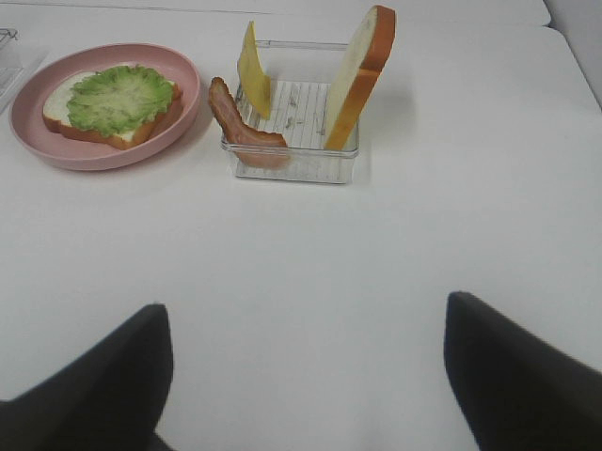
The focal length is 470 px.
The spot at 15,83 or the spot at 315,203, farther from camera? The spot at 15,83
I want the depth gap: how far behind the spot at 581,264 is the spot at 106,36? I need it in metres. 0.248m
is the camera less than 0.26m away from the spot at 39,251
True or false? False
